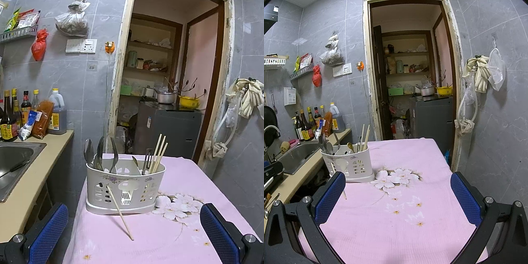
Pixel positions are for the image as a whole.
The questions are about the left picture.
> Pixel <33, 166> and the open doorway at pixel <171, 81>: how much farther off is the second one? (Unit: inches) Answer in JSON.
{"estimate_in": 64}
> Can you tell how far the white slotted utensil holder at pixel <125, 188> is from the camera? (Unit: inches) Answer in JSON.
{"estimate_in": 13}
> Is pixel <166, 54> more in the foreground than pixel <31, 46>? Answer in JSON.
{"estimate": false}
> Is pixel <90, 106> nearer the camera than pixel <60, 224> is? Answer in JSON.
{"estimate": false}
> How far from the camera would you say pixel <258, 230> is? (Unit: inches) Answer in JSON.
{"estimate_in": 23}
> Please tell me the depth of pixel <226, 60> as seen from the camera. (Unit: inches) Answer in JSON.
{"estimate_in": 36}
